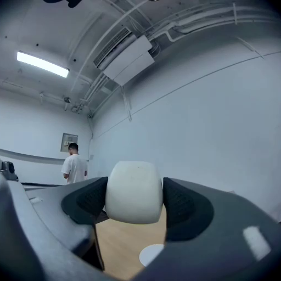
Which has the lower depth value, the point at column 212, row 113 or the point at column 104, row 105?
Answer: point at column 212, row 113
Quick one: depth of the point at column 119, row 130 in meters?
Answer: 1.58
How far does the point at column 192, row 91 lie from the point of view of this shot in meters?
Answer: 0.87
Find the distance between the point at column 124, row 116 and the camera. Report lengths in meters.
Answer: 1.56
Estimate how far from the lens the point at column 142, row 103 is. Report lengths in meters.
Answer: 1.34
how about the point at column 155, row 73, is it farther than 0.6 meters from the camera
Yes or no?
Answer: yes
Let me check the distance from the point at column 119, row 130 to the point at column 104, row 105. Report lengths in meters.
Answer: 1.14
